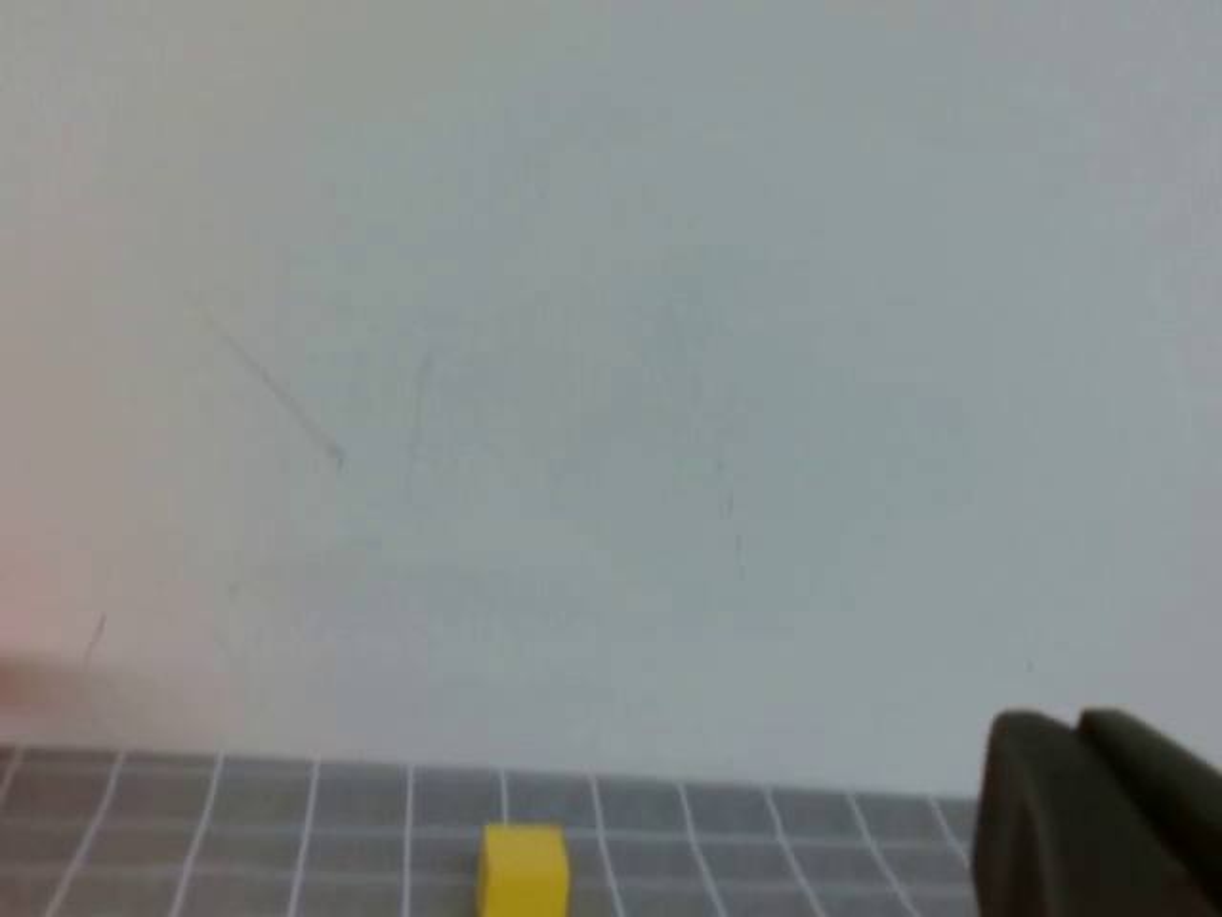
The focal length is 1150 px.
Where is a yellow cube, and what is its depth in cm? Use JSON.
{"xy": [524, 860], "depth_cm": 47.1}
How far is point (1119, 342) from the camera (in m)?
0.576
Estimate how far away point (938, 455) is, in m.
0.581
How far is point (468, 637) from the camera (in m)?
0.582
